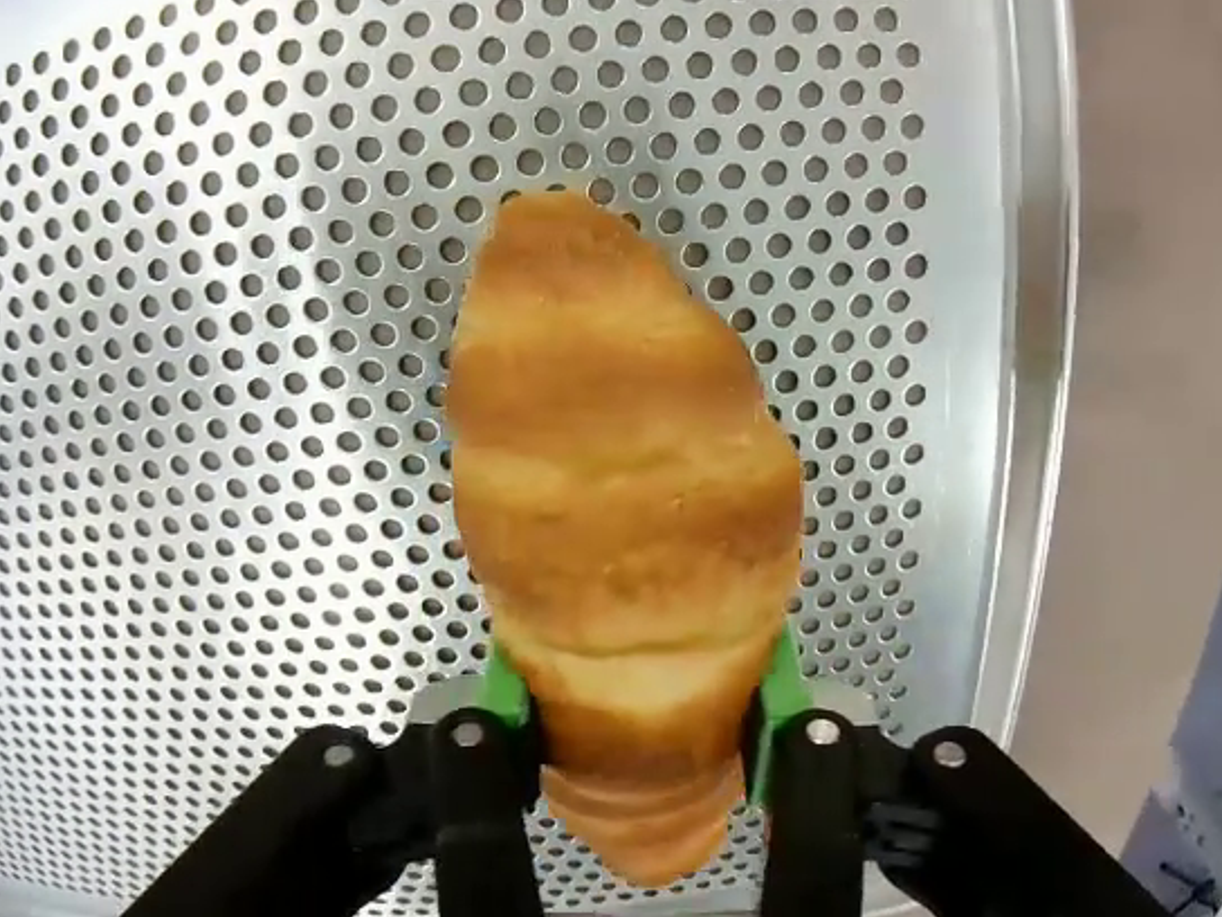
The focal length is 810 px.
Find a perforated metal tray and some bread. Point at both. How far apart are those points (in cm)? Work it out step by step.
Perforated metal tray: at (236, 104), depth ≈ 13.2 cm
Bread: at (630, 477), depth ≈ 10.6 cm
Difference across the image ≈ 9.9 cm
Depth difference = 13.2 - 10.6 = 2.6 cm
Straight-line distance = sqrt(difference across the image^2 + depth difference^2) = sqrt(9.9^2 + 2.6^2) = 10.2 cm
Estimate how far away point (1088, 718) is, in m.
0.212
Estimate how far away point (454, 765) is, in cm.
9.2
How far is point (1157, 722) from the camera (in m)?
0.219
